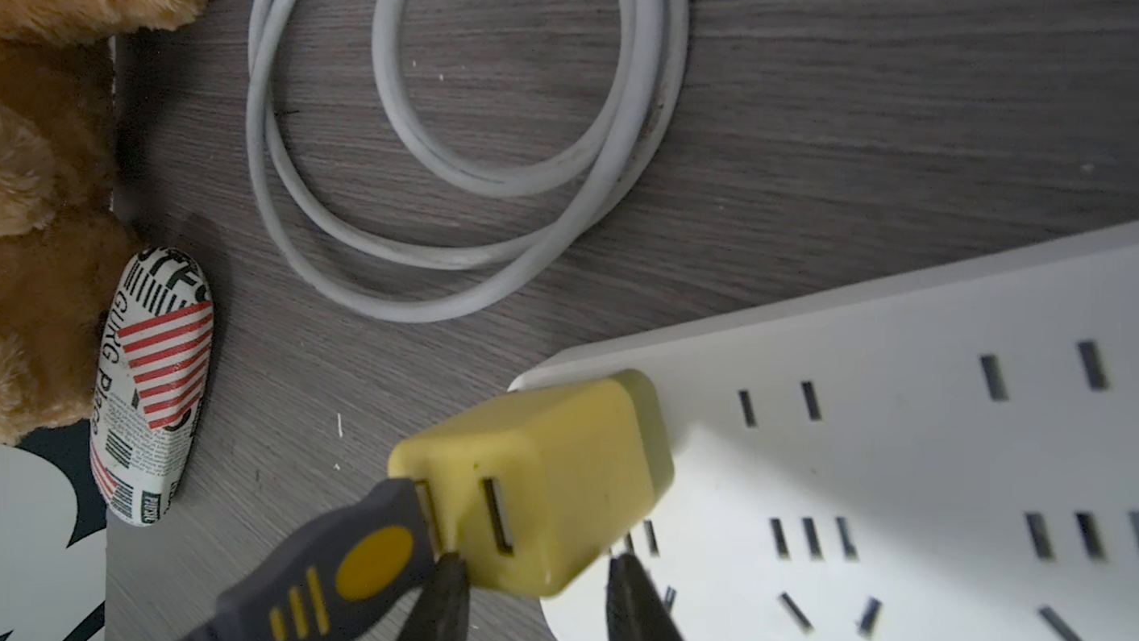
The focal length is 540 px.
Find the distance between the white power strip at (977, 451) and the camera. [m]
0.092 m
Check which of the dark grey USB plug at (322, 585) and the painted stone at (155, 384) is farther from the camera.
the painted stone
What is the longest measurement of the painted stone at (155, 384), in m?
0.152 m
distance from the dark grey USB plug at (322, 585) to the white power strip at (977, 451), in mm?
109 mm
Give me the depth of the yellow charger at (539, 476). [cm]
8.7 cm
